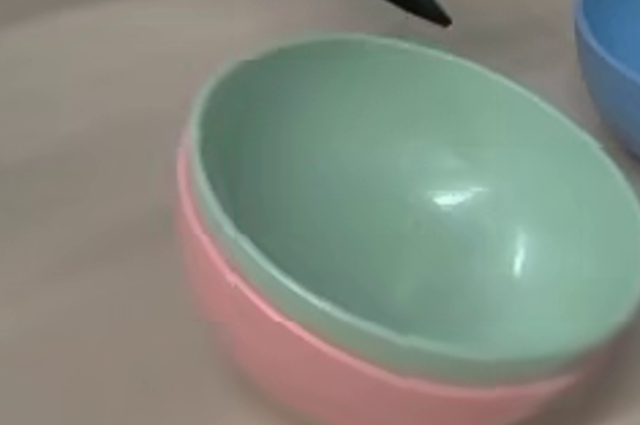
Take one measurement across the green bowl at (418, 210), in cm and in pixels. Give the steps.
Actual size ~ 13.1 cm
Edges: (200, 101), (629, 316)
Apparent size = sqrt((629 - 200)**2 + (316 - 101)**2) = 480 px
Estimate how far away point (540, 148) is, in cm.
33.4
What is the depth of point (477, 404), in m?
0.26
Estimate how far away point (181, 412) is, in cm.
31.6
